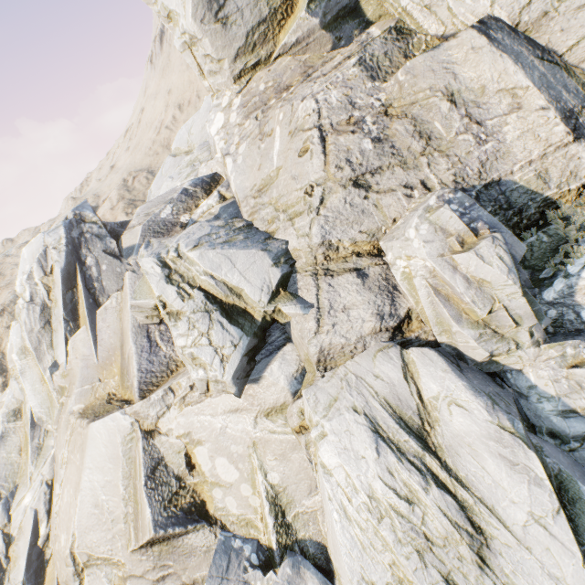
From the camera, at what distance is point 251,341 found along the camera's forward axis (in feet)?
28.2

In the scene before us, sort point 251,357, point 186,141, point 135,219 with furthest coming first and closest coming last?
point 186,141 > point 135,219 > point 251,357

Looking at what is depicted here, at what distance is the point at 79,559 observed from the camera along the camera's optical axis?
9320 millimetres

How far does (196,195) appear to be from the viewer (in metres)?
12.3

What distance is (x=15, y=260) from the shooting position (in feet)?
98.2

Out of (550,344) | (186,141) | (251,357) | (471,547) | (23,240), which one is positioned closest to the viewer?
(471,547)

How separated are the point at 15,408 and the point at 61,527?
7427 mm

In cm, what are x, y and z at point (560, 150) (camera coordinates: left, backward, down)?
(-662, -722, -351)

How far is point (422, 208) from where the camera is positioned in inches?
268

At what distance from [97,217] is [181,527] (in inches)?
473

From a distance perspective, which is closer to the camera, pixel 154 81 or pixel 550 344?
pixel 550 344

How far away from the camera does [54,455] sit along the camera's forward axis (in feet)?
38.5

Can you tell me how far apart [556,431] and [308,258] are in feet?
23.2

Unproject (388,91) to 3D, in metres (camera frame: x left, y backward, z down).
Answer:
(-2.99, -9.07, -6.22)

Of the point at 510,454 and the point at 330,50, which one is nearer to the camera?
the point at 510,454

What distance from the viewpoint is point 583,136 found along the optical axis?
23.6 feet

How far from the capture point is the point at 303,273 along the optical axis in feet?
28.7

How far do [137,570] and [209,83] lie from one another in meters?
18.2

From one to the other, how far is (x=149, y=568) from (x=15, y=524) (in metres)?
6.86

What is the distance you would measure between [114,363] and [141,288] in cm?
324

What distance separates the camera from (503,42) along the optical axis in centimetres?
779

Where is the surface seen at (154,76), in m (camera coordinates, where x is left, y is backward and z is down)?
(22.28, -47.06, -34.78)

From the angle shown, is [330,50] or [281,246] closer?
[281,246]
